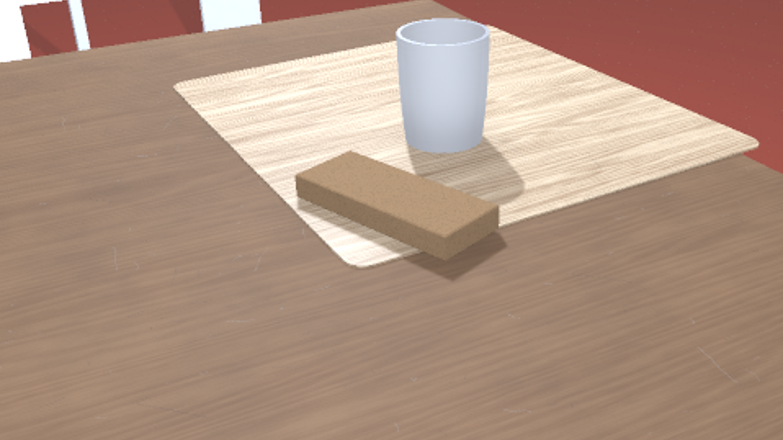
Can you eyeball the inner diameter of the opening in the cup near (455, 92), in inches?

2.2

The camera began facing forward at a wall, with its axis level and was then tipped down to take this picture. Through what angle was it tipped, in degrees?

28

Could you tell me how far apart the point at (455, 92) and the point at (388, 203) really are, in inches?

4.4

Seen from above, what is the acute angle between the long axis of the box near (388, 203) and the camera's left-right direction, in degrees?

43

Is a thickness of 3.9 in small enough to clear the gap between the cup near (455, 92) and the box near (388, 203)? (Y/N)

N

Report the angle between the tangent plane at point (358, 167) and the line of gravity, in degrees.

90

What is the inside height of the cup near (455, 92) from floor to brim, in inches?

2.9

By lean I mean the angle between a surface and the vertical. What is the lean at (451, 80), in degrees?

2

